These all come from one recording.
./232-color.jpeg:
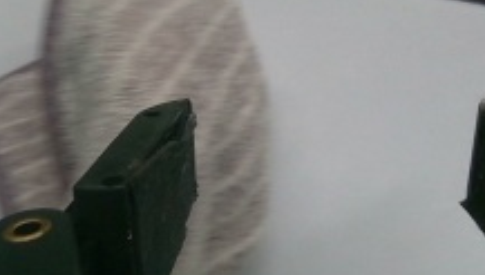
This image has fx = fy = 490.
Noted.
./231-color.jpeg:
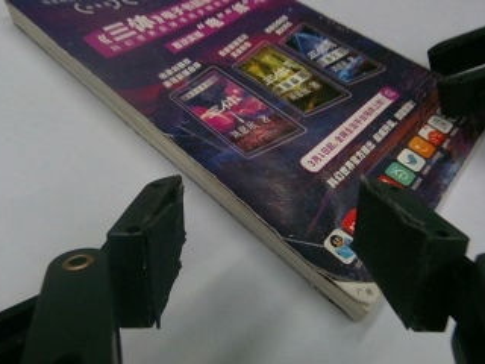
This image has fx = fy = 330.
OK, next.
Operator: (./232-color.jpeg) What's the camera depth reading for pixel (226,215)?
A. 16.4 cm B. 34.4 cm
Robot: A.
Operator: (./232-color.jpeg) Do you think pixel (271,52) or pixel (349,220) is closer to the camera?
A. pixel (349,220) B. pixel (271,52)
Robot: A.
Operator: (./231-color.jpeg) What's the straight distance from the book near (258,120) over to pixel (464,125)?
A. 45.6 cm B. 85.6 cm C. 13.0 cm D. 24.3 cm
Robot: C.
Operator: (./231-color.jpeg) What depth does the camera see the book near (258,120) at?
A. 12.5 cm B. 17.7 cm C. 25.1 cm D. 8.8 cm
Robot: B.
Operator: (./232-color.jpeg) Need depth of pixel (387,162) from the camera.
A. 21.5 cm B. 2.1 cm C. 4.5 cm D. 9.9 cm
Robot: A.
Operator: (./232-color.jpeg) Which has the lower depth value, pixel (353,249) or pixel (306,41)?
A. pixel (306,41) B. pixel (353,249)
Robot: B.
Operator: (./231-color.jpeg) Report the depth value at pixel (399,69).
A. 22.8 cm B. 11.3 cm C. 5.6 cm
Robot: A.
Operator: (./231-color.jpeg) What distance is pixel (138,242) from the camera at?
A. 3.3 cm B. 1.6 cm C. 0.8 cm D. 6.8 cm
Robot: D.
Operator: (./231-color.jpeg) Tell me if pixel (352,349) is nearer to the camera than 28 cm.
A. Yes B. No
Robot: A.
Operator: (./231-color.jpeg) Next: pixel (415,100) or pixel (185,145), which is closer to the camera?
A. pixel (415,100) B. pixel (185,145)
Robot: B.
